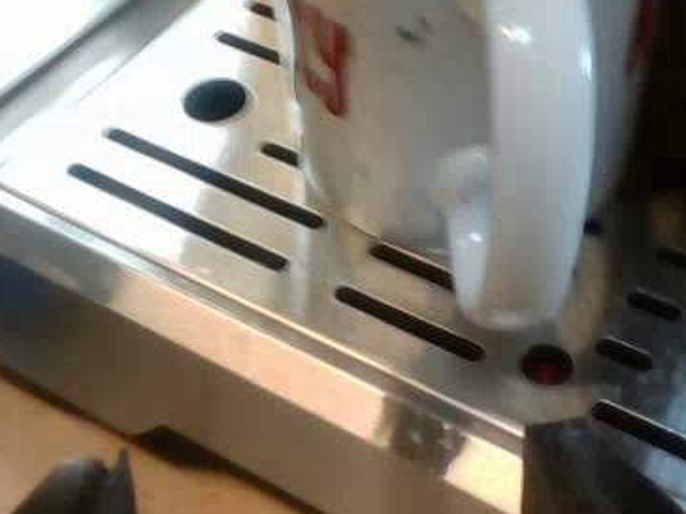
Quick one: depth of the spot at column 172, row 415? Give it in meters. 0.272 meters
Length of the straight line joining the drip tray at column 253, row 400 and the spot at column 524, row 398? Give it in meters. 0.059 meters
Tell me which of the drip tray at column 253, row 400 and the spot at column 654, row 134 is more distant from the lens. The spot at column 654, row 134
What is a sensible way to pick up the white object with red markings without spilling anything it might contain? Grip its handle, keep it upright
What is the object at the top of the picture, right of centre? A white mug
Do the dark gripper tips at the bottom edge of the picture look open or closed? Open
